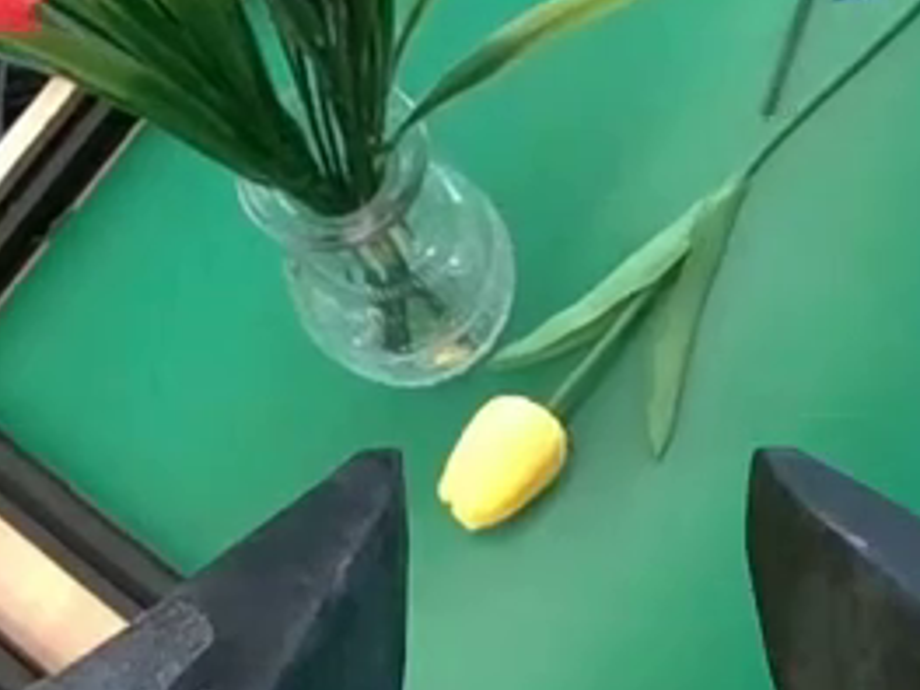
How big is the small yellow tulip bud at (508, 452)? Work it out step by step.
True size ≈ 4.7 cm
Edge pixels: (447, 514), (551, 410)
Apparent size = √((551 − 447)² + (514 − 410)²) = 147 px
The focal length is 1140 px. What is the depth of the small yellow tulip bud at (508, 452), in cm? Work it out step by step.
Depth = focal length × true size / apparent size = 1140 × 4.7 / 147 = 36.4 cm
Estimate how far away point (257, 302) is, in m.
0.422
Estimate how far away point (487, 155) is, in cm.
42.7
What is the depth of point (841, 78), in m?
0.417
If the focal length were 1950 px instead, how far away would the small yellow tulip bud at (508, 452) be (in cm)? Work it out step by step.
Depth = focal length × true size / apparent size = 1950 × 4.7 / 147 = 62.3 cm
